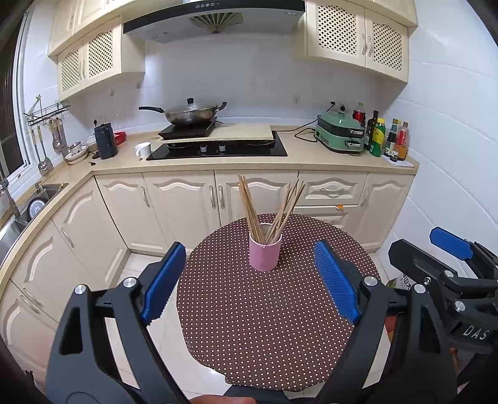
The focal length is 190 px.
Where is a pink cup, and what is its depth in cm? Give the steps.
Pixel: (265, 253)
Edge pixels: (249, 252), (279, 253)
Size in the image = √((279 - 249)² + (253 - 252)²) = 30 px
True size ≈ 7.5 cm
Distance from the camera = focal length · true size / size in the image = 190 · 7.5 / 30 = 47.5 cm
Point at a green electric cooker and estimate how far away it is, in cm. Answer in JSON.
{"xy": [341, 134], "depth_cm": 91.6}
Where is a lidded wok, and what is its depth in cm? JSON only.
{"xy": [191, 114], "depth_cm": 92.4}
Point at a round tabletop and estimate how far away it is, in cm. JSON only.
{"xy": [268, 326], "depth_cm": 34.4}
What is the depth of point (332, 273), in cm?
8.2
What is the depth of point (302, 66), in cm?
106.6
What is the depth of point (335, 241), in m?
0.56
